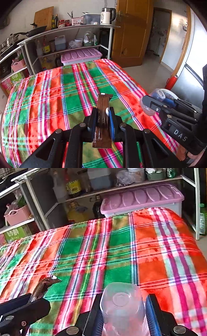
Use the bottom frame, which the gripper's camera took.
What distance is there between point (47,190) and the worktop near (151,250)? ~109.2 cm
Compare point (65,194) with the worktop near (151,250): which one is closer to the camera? The worktop near (151,250)
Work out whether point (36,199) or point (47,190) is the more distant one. Point (47,190)
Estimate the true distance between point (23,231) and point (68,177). ~52.0 cm
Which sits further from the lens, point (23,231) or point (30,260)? Point (23,231)
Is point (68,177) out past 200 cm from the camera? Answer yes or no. No
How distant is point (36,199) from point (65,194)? ~30.3 cm
